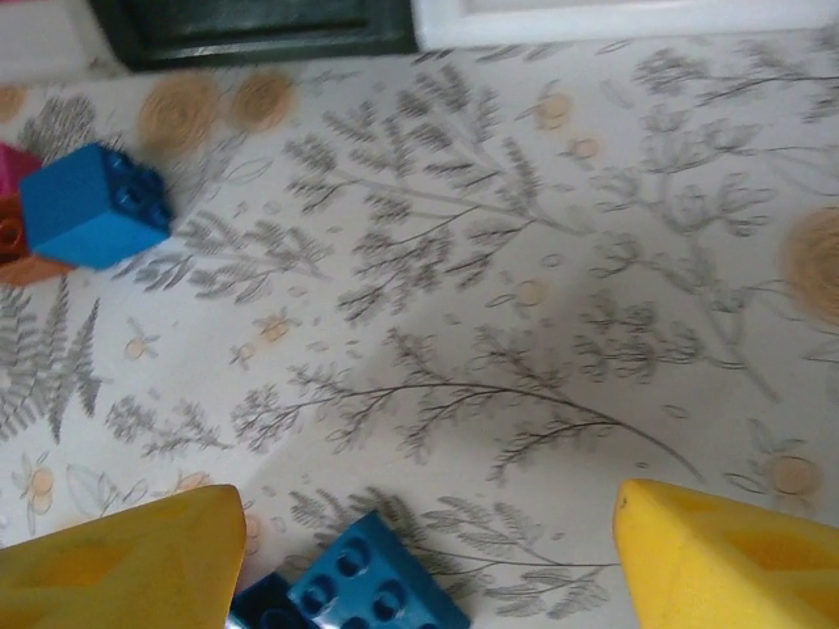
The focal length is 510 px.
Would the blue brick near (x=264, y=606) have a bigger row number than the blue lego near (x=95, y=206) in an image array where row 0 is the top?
yes

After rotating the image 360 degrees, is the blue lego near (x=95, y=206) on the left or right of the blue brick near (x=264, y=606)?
left

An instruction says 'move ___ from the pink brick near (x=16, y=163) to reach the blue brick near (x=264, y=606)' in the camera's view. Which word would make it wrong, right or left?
left

